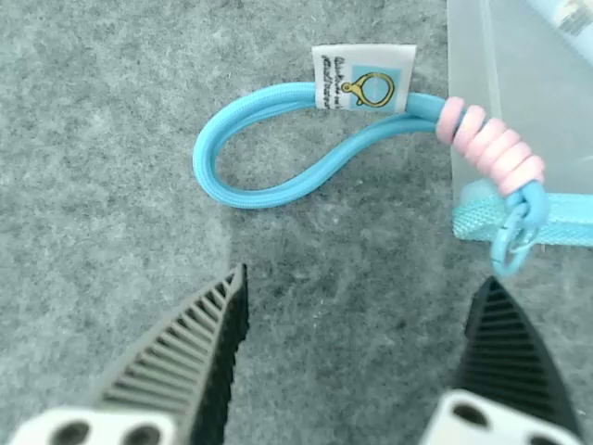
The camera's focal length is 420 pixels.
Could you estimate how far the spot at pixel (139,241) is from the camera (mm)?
137 millimeters.
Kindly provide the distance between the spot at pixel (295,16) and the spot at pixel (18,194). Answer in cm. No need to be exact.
The distance is about 11 centimeters.
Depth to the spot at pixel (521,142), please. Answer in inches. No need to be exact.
Its depth is about 4 inches.
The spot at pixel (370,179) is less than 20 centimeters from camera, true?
yes
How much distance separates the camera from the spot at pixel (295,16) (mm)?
I'd say 150 millimeters.
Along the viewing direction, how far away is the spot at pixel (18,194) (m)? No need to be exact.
The camera is 0.14 meters from the spot at pixel (18,194).
